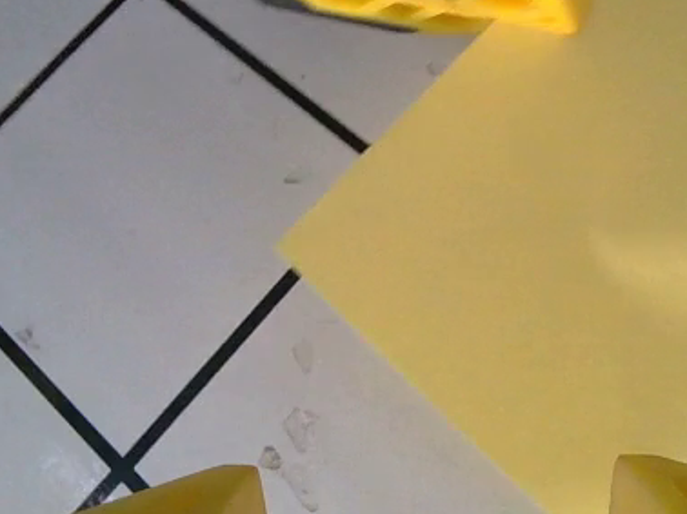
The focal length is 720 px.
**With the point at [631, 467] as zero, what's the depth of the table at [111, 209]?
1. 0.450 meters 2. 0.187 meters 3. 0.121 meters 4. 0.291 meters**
3

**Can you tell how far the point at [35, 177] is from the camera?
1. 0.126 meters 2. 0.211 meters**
2

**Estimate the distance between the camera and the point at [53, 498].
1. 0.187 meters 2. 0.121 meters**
1

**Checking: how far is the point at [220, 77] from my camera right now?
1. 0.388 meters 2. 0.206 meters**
2

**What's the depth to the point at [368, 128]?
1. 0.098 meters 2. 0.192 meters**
2

